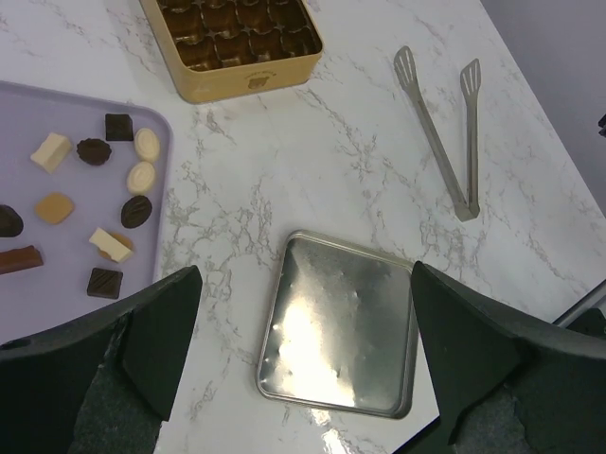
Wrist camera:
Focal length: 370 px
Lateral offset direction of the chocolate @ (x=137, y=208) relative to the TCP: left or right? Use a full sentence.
Aligning the TCP with the chocolate @ (x=137, y=208) requires a shift to the left.
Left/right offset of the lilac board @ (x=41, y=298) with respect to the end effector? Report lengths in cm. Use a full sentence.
Compared with the fingertips, the lilac board sits off to the side by 24.2 cm to the left.
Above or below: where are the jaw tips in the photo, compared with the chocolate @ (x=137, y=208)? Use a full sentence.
The jaw tips appear below the chocolate @ (x=137, y=208) in the photo.
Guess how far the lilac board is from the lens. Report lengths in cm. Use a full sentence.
In camera coordinates, the lilac board has a depth of 33.6 cm.
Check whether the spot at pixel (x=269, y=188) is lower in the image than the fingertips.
No.
